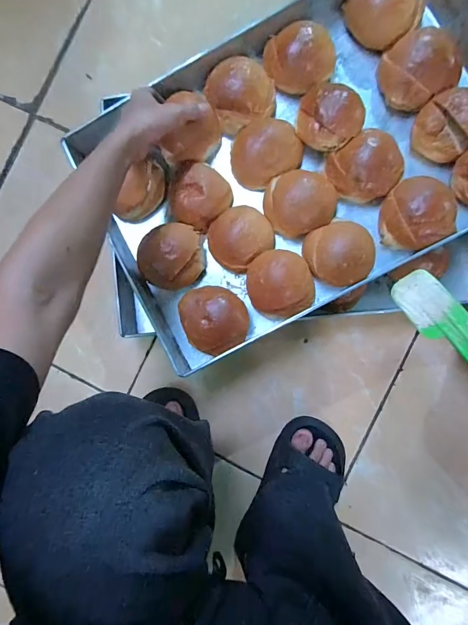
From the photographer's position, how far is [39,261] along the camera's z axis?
0.285 meters

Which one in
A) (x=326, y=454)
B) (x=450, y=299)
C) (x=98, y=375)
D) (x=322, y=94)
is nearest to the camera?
(x=450, y=299)

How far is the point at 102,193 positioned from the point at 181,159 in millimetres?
213

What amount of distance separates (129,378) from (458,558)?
63.0 cm

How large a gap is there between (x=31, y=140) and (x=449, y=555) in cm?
105.7

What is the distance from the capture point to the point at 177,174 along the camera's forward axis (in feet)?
1.790

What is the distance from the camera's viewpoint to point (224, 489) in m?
0.597

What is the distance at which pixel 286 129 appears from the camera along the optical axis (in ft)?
1.657

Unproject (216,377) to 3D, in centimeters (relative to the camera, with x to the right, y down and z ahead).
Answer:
(-3.2, 11.5, 60.6)

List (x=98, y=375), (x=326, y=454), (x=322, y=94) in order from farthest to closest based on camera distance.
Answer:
(x=98, y=375) → (x=326, y=454) → (x=322, y=94)

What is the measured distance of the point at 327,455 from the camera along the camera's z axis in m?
0.554

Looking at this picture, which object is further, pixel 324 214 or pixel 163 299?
pixel 163 299

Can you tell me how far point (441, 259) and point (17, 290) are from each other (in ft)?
1.833

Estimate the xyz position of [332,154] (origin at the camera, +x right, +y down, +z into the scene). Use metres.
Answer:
(0.148, -0.238, 0.514)

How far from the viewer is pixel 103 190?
363 mm

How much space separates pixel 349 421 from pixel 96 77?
782mm

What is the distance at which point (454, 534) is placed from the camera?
1.866 ft

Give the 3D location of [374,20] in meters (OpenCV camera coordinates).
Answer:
(0.205, -0.425, 0.496)

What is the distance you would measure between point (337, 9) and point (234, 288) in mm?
459

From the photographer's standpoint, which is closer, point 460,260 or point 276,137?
point 276,137

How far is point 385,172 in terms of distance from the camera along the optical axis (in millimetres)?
488

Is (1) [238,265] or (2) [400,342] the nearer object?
(1) [238,265]

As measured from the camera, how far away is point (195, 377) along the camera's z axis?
1.988ft
